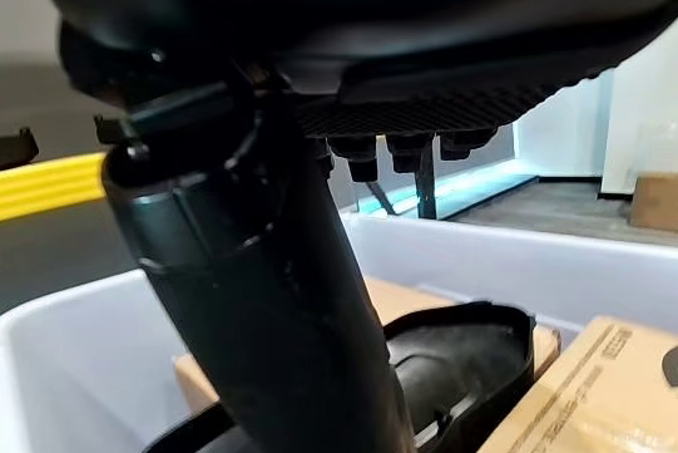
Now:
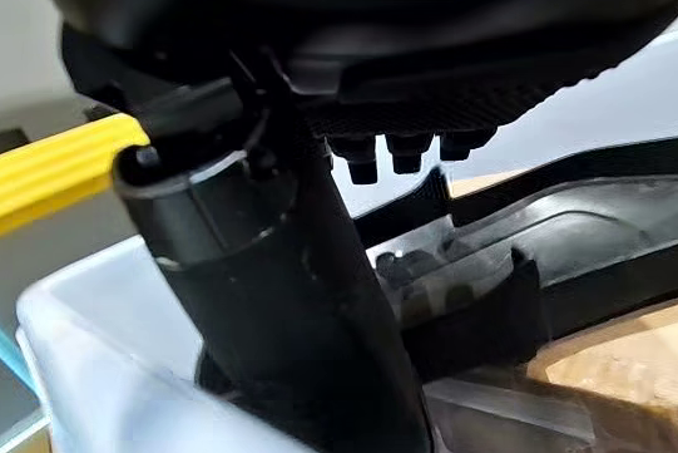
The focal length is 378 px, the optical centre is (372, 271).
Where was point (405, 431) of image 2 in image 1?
on the gripper
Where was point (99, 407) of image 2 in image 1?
out of view
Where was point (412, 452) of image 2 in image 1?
on the gripper
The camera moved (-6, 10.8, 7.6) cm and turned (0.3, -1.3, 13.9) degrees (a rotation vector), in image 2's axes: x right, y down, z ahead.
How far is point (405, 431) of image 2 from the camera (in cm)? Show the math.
Match in image 1: it moves with the camera, so can't triangulate
Depth by eye: about 8.3 cm
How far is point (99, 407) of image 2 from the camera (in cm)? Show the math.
Match in image 1: out of view, so can't triangulate
Depth by eye: about 10.1 cm
